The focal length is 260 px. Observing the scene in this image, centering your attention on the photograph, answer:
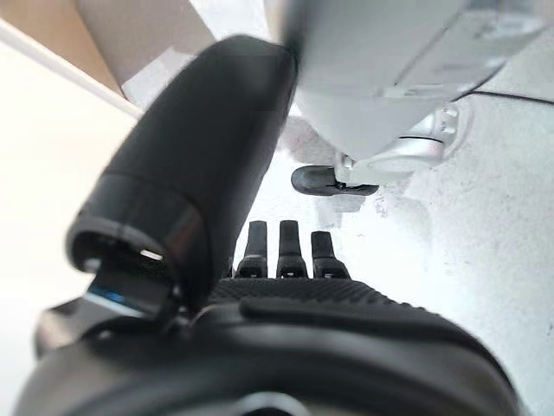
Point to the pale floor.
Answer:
(486, 225)

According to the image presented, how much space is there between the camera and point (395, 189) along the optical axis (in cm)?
53.7

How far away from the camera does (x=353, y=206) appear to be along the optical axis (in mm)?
551

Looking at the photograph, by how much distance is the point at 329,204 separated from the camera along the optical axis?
1.840ft

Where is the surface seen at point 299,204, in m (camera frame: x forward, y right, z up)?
(0.572, 0.094, 0.007)

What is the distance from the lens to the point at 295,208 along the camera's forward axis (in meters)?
0.573

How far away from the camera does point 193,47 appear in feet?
2.171

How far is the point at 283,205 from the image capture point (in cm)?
57.8

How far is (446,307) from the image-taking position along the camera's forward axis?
0.503m

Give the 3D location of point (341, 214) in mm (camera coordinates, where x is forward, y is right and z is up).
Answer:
(554, 181, -16)

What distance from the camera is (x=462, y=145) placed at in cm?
51.8
